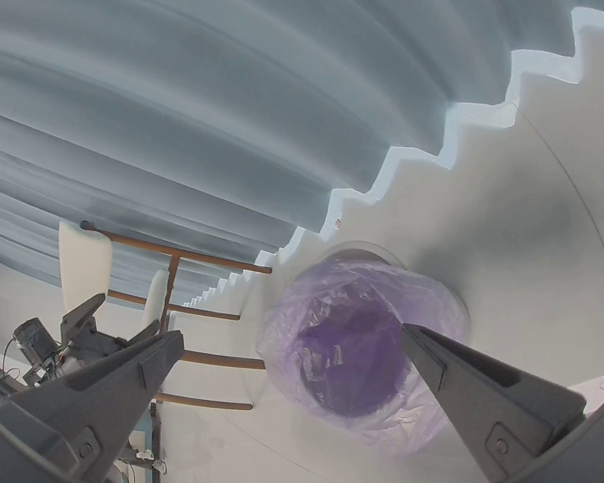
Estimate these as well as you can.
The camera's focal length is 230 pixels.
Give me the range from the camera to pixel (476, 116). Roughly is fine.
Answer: around 39 cm
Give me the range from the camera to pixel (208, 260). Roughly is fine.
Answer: around 81 cm
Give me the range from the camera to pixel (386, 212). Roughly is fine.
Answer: around 56 cm
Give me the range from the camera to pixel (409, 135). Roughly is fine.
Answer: around 43 cm
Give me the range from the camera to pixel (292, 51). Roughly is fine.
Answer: around 32 cm
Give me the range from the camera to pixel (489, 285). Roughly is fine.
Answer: around 34 cm
